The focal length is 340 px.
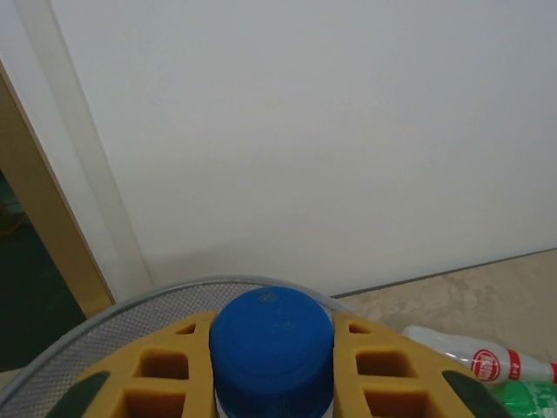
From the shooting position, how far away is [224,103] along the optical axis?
15.46 inches

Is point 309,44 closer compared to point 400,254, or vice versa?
point 309,44

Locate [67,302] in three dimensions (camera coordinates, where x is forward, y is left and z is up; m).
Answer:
(1.609, 0.994, -0.458)

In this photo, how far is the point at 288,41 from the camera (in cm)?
36.8

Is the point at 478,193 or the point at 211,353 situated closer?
the point at 211,353

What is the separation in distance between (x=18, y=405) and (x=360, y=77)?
429 mm

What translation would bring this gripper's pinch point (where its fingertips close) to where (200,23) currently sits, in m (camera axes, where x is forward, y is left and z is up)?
(0.250, 0.077, 0.222)

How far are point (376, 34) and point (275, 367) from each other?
1.322 feet

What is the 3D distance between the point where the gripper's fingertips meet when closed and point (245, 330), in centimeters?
1.8

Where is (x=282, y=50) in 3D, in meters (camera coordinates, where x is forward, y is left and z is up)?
(0.373, -0.008, 0.172)

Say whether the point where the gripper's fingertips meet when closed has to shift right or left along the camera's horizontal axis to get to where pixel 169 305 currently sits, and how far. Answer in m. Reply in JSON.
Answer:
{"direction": "left", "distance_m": 0.084}

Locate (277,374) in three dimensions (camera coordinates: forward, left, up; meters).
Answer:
(0.071, 0.000, -0.035)

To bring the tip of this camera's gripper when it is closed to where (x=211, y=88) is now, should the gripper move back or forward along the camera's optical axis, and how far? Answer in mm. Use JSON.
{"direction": "forward", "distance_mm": 287}

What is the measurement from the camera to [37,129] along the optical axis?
1.213 ft

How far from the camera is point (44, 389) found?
0.216m

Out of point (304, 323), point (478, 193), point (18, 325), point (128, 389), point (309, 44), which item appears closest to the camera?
point (128, 389)

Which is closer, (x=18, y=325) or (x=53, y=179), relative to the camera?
(x=53, y=179)

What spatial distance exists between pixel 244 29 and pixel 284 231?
0.278m

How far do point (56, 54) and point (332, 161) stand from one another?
336 mm

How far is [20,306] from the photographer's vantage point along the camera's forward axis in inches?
63.21

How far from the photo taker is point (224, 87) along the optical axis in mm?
383

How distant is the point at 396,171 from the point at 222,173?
251 millimetres

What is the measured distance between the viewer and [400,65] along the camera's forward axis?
1.340ft

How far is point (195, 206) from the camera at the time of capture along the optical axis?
462 millimetres

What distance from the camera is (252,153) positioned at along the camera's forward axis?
1.424 ft

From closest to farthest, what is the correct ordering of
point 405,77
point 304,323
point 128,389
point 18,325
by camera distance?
point 128,389 → point 304,323 → point 405,77 → point 18,325

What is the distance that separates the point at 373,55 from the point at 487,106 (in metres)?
0.196
